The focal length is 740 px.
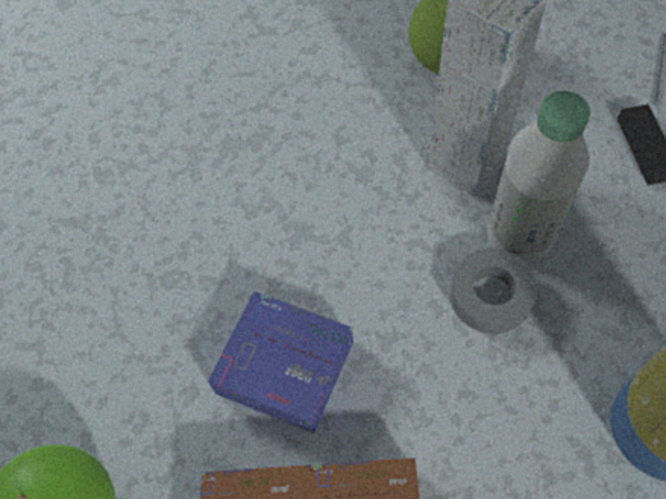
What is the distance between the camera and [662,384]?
1.380 feet

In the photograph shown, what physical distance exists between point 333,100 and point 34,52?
0.288 metres

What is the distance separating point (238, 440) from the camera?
0.522 metres

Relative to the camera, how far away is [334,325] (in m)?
0.526

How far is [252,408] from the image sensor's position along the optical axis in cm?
53.0

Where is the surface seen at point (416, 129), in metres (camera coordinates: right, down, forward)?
(0.072, -0.104, 0.640)

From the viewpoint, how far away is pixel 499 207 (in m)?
0.539

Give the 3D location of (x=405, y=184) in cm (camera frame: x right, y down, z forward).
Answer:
(6.1, -5.4, 61.5)

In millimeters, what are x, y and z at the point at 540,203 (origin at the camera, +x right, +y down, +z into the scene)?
(141, -31, 499)

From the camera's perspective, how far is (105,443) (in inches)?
20.73

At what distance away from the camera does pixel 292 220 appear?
23.78 inches

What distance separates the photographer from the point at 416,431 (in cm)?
51.9

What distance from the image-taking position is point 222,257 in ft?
1.941
